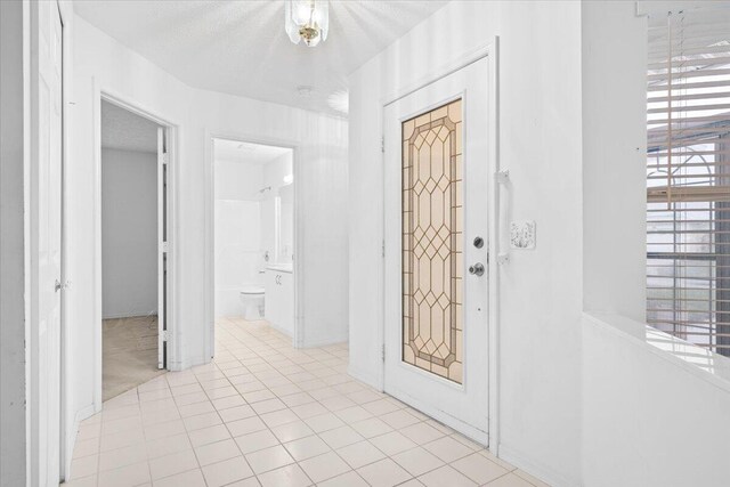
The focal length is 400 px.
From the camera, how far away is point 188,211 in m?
3.72

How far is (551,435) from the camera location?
1.85 m

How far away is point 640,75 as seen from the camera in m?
1.74

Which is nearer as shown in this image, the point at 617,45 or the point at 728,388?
the point at 728,388

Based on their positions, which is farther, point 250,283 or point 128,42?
point 250,283

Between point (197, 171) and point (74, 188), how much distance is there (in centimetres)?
126

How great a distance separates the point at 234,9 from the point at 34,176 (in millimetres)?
1852

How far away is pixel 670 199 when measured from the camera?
176 centimetres

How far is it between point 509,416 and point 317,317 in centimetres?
268

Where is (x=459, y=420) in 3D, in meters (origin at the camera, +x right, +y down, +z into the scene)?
(0.57, 1.06, 2.40)

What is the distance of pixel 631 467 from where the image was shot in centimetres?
123

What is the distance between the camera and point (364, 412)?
2.72m

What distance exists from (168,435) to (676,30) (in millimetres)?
3413

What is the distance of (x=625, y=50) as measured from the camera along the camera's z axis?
174cm

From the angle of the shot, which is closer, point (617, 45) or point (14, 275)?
point (14, 275)

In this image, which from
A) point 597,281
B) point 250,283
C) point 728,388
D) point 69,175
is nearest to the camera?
point 728,388

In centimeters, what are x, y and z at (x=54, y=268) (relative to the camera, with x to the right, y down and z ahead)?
(-133, 11, 171)

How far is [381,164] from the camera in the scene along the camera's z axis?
3.09m

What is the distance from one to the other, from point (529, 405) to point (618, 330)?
2.57ft

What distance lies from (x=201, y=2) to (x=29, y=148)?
180 centimetres

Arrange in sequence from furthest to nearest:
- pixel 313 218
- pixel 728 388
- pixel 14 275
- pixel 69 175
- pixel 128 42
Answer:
1. pixel 313 218
2. pixel 128 42
3. pixel 69 175
4. pixel 14 275
5. pixel 728 388

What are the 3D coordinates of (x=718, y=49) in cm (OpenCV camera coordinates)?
(160, -88, 181)

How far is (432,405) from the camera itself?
261cm
